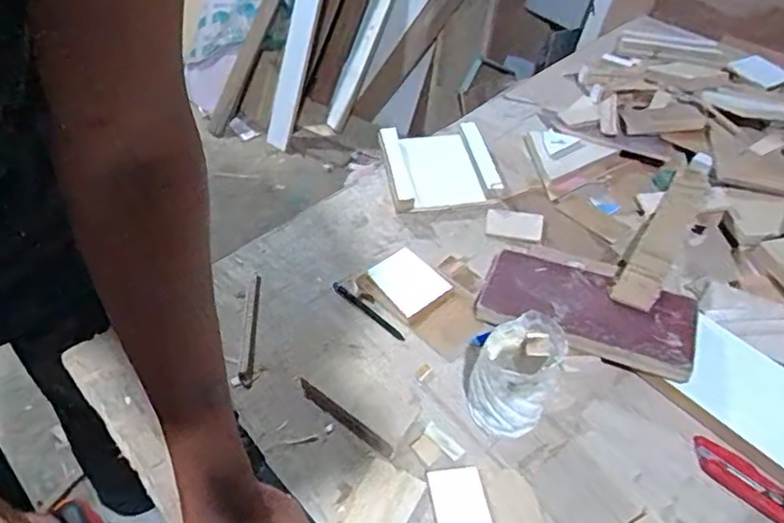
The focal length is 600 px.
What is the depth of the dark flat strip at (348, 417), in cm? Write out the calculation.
Edge pixels: (299, 383), (392, 455)
Real size across the line of sight ~ 10.6 cm
Size in pixels = sqrt((392 - 299)**2 + (455 - 383)**2) = 118 px
Distance from the camera = focal length * real size / size in pixels = 600 * 10.6 / 118 = 53.9 cm
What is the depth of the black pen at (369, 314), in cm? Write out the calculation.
Edge pixels: (333, 284), (404, 338)
Real size across the line of sight ~ 9.3 cm
Size in pixels = sqrt((404 - 333)**2 + (338 - 284)**2) = 89 px
Distance from the camera = focal length * real size / size in pixels = 600 * 9.3 / 89 = 62.7 cm
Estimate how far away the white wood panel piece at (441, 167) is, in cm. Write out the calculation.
Edge pixels: (386, 170), (498, 170)
Real size across the line of sight ~ 14.4 cm
Size in pixels = 498 - 386 = 112 px
Distance from the camera = focal length * real size / size in pixels = 600 * 14.4 / 112 = 77.1 cm
